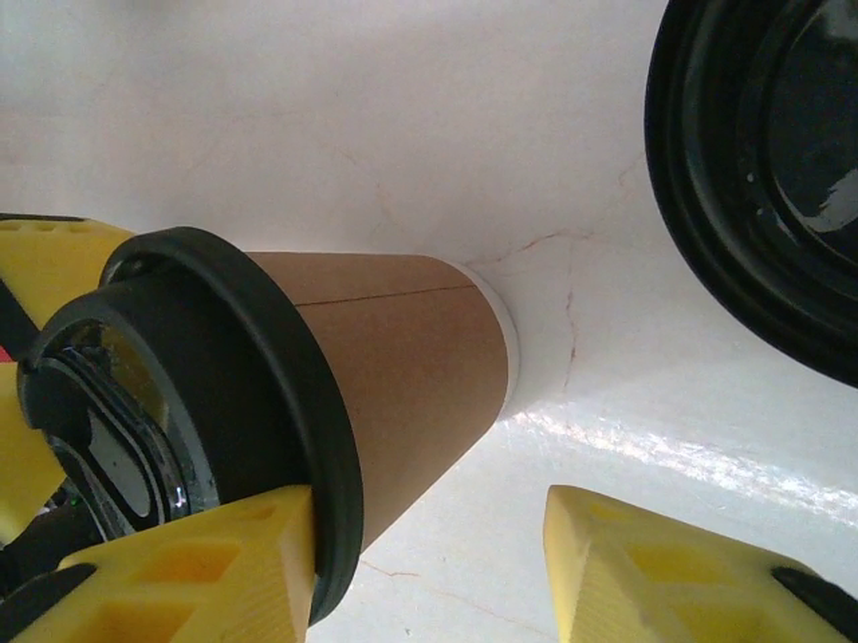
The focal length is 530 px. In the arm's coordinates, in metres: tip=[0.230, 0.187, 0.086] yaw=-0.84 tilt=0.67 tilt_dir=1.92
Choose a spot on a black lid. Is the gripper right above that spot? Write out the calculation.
Black lid: pixel (752, 93)
Where the gripper would land: (588, 389)
Offset right in the picture ≈ 0.036 m
Offset up in the picture ≈ 0.073 m
Picture right, in the arm's axes = (cos(yaw), sin(yaw)) = (cos(-0.84), sin(-0.84)) = (0.667, -0.745)
Picture up, in the arm's axes = (-sin(yaw), cos(yaw)) = (0.745, 0.667)
Move = offset right × picture right + offset up × picture up = 0.036 × (0.667, -0.745) + 0.073 × (0.745, 0.667) = (0.078, 0.022) m
Target = tip + move = (0.230, 0.187) + (0.078, 0.022) = (0.308, 0.209) m
Length of the move = √(0.078² + 0.022²) = 0.081 m
Lined up (within 0.02 m)? 0.081 ≥ 0.02, so no
